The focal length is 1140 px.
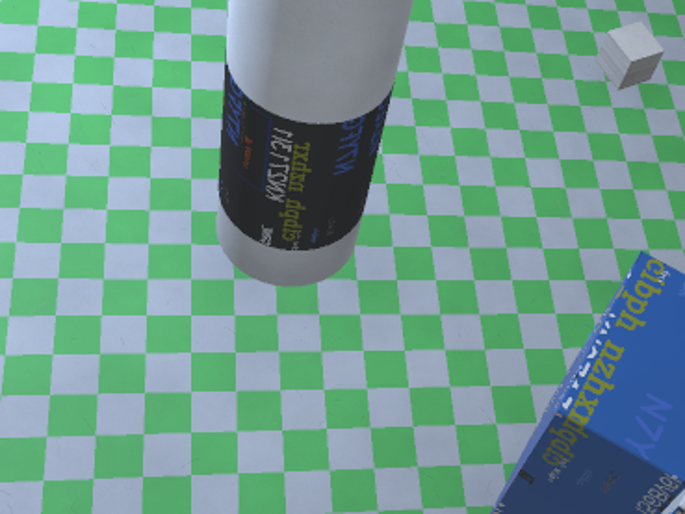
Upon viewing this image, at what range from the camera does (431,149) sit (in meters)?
0.78

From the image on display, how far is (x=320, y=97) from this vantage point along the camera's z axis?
0.56 metres

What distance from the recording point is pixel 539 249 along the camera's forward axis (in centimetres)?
74.0

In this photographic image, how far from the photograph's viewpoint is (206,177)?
2.425 ft

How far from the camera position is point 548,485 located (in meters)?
0.54

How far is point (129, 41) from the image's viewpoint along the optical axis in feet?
2.60

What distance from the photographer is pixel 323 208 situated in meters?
0.64

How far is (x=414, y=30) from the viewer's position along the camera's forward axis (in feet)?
2.74

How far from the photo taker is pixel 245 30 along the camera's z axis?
1.785 ft
